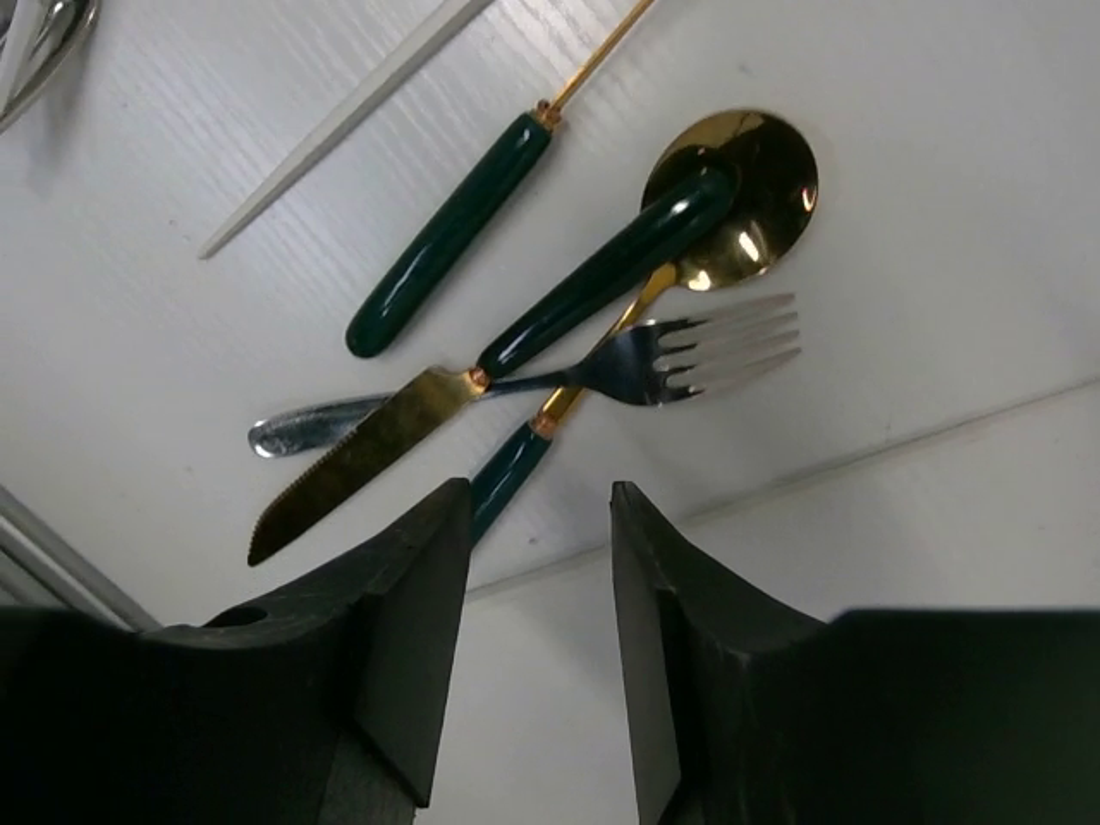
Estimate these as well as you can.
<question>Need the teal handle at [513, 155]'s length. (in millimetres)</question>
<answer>Roughly 81 mm at its longest.</answer>
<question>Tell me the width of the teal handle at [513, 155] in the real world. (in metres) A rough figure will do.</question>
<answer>0.01 m</answer>
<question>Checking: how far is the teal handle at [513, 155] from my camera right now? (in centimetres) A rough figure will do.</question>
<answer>About 17 cm from the camera.</answer>
